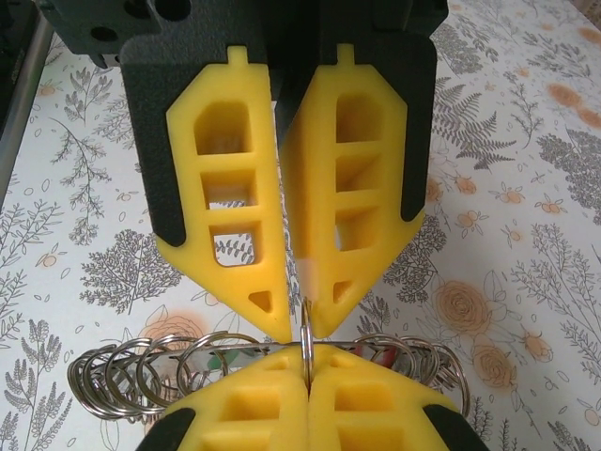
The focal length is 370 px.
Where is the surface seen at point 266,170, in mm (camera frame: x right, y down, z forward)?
(-8, -11, 76)

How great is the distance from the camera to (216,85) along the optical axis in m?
0.071

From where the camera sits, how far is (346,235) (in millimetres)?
96

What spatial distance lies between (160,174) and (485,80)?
44.5 cm

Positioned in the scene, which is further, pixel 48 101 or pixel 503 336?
pixel 48 101

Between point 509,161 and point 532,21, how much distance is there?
1.024ft

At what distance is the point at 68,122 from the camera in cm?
29.8

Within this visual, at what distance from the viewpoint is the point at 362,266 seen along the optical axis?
0.287 ft

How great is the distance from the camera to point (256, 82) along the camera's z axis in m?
0.072

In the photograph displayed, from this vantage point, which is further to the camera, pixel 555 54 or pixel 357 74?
pixel 555 54

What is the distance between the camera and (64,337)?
21.2 centimetres

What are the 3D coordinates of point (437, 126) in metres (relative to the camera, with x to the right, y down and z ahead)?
(0.132, -0.097, 0.360)

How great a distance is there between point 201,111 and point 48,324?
0.210m

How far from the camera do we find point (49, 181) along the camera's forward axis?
266 millimetres

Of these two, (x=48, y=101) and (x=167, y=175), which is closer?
(x=167, y=175)

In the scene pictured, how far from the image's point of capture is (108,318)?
22.1 cm

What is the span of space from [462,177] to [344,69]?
11.24 inches
